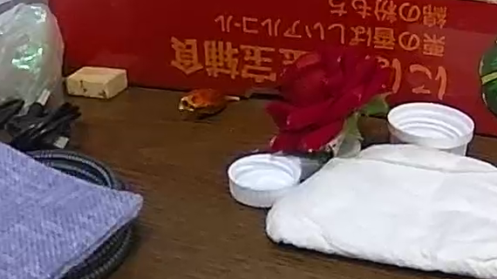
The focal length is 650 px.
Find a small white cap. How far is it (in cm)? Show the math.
Location: (262, 177)
Endpoints: (228, 180), (300, 180)
Size in pixels = 300 - 228 = 72 px
Physical size ~ 2.9 cm
Depth = focal length * physical size / size in pixels = 650 * 2.9 / 72 = 26.2 cm
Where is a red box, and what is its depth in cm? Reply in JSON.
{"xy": [194, 8], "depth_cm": 34.0}
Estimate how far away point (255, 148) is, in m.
0.307
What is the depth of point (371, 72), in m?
0.261
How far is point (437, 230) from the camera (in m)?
0.225
